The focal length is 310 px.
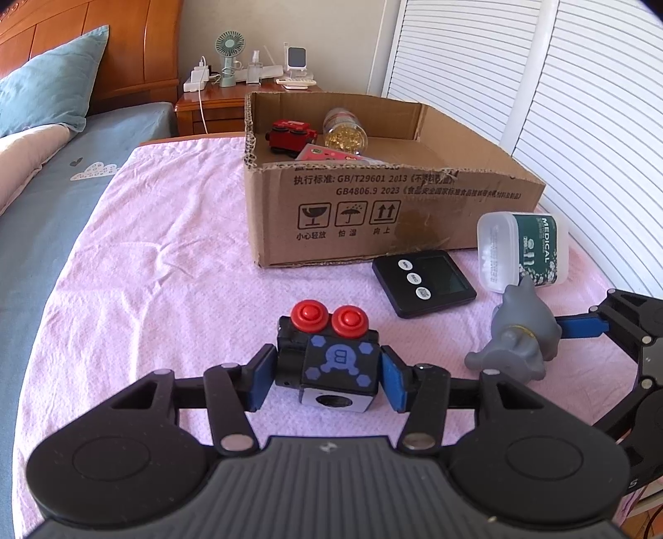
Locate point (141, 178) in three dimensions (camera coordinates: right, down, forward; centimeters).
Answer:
(-20.6, -11.1, 28.5)

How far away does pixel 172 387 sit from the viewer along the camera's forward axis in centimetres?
8.0

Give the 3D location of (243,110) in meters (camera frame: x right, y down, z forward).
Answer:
(-0.245, -0.484, 0.776)

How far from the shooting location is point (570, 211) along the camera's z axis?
0.467m

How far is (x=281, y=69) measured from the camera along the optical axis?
94.5cm

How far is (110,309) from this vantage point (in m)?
0.171

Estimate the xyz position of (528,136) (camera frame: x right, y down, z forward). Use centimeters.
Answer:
(44.8, -31.7, 52.9)

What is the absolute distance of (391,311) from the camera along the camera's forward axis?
0.661ft

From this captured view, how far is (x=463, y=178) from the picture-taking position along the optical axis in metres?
0.195

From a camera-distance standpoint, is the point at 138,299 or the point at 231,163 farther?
the point at 231,163

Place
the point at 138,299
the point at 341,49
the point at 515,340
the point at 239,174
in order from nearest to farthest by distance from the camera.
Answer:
the point at 515,340, the point at 138,299, the point at 239,174, the point at 341,49

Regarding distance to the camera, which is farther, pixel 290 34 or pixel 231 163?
pixel 290 34

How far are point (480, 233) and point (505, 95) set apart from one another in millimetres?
637

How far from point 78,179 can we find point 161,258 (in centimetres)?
46.2

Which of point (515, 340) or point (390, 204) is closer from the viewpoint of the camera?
point (515, 340)

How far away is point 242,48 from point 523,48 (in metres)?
0.853

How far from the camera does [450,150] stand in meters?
0.355

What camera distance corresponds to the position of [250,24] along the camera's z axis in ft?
2.802

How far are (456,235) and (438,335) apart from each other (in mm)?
91

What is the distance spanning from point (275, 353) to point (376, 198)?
0.114 metres

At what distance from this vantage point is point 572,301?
9.26 inches

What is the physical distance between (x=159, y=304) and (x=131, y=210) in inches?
5.15

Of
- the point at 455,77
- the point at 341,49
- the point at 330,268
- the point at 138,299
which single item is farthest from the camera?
the point at 341,49
